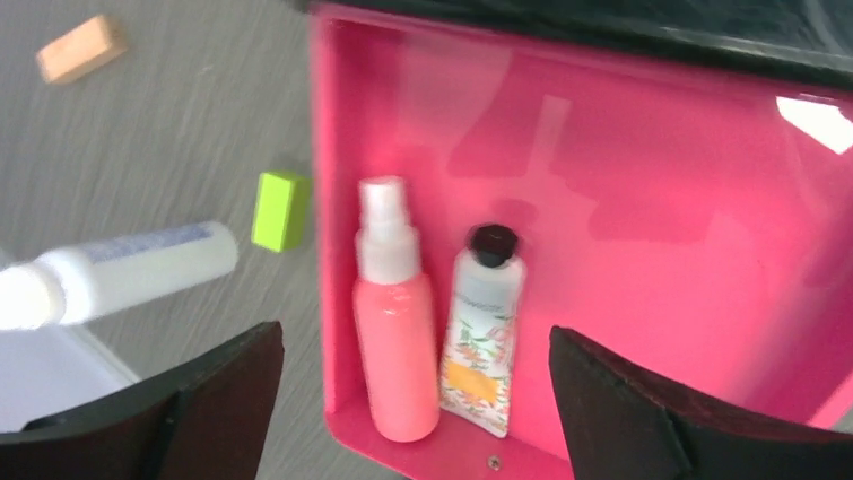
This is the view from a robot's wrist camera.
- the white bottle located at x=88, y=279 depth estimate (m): 0.26
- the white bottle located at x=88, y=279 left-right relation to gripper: left
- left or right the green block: left
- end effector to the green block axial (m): 0.16
